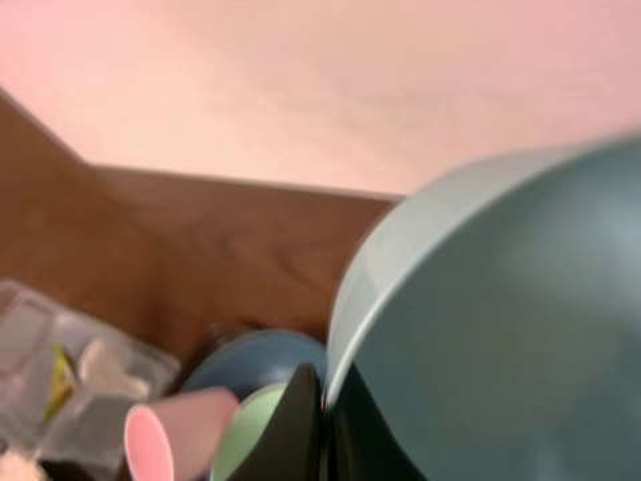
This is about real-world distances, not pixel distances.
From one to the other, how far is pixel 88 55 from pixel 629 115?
63.5 cm

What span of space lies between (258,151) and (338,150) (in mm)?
141

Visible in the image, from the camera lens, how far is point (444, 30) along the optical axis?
1.030 feet

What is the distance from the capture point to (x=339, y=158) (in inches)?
20.03

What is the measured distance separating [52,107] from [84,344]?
19.67 inches

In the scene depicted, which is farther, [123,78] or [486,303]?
[123,78]

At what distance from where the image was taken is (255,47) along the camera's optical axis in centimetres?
42.1

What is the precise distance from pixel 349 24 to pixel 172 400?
1.140ft

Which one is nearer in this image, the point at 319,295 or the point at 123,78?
the point at 319,295

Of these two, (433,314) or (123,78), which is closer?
(433,314)

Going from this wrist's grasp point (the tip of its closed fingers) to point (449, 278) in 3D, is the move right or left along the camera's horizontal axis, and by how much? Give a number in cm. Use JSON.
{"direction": "right", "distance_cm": 3.4}

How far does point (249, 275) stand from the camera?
55.3cm

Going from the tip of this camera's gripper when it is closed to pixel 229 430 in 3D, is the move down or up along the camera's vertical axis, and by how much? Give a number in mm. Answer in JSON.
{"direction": "down", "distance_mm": 129}

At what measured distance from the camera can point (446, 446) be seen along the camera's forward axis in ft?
0.402

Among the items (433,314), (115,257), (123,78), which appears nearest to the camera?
(433,314)

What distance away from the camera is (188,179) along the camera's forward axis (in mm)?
768

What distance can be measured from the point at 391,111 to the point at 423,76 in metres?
0.055

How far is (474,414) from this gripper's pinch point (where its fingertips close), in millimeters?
55

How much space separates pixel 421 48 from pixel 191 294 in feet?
1.363

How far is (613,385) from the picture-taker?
121 millimetres

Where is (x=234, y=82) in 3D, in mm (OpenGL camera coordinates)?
(-97, 178, -485)

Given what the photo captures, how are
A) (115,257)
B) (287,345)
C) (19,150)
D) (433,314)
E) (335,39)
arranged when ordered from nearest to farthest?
(433,314) < (335,39) < (287,345) < (115,257) < (19,150)

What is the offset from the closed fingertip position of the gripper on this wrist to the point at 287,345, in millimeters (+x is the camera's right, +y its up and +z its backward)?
(-30, -64, -311)

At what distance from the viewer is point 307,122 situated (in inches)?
18.95

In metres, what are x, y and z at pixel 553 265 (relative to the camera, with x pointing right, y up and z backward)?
(0.060, -0.006, -0.111)

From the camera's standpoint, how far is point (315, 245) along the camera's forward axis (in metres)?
0.533

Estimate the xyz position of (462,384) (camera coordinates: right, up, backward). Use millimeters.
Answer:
(40, -40, -121)
